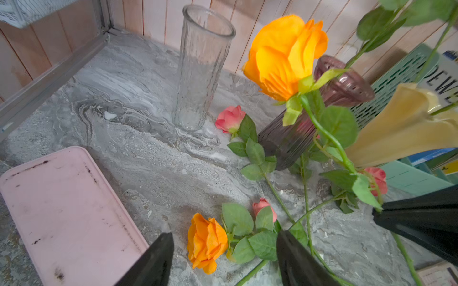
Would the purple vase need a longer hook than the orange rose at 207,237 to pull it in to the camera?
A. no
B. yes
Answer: B
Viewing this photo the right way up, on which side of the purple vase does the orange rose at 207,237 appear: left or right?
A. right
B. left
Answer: B
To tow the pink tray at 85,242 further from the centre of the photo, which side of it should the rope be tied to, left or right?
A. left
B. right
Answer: A
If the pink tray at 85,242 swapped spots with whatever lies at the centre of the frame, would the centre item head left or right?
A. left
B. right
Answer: A
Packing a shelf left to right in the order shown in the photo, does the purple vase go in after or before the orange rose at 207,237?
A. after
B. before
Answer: A
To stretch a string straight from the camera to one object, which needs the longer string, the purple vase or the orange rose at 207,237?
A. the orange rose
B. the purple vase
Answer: B
